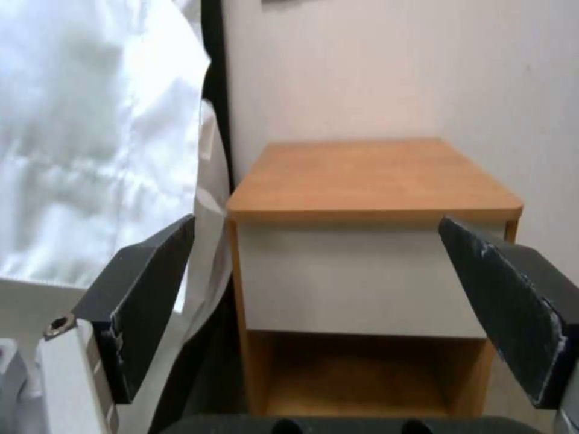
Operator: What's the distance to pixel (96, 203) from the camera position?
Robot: It's 14.8 cm away.
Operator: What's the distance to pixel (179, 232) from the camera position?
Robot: It's 10.5 cm away.
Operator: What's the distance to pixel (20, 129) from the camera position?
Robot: It's 13.4 cm away.
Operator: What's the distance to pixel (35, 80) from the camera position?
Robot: It's 13.5 cm away.
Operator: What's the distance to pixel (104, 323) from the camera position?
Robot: It's 7.0 cm away.
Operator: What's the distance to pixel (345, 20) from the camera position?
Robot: It's 62.0 cm away.
